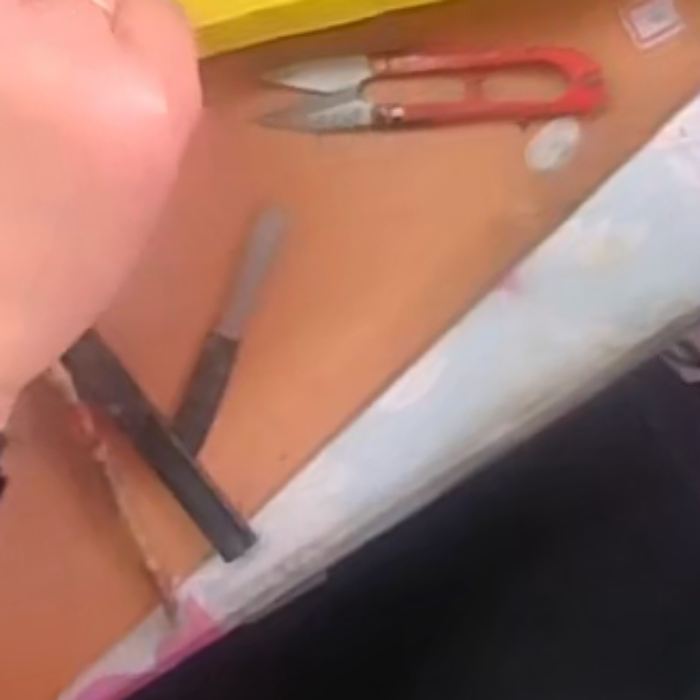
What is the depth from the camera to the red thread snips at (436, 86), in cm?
37.1
